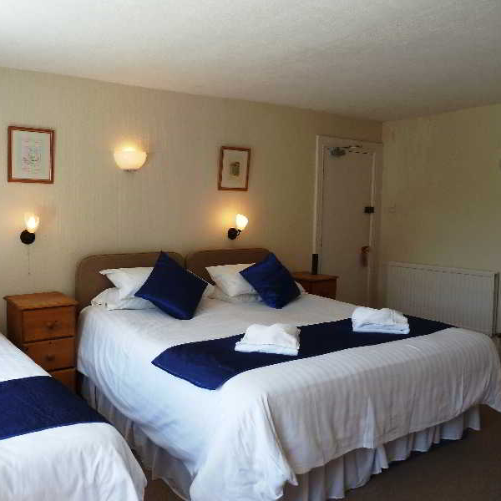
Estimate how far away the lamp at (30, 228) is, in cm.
344.3
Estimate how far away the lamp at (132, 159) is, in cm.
381.9
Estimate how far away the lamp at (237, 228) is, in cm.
431.2
